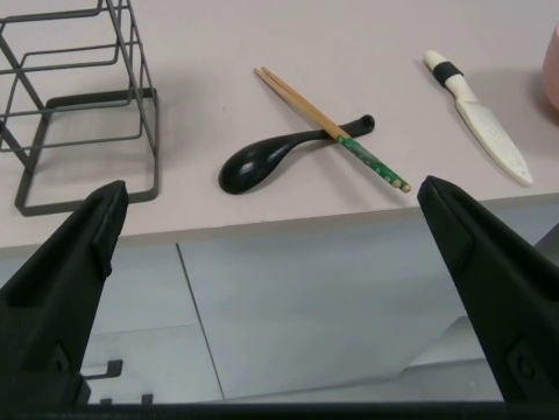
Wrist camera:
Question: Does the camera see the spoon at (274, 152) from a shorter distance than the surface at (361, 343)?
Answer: Yes

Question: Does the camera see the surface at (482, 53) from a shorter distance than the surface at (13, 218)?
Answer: No

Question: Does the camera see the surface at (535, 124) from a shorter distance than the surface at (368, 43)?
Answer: Yes

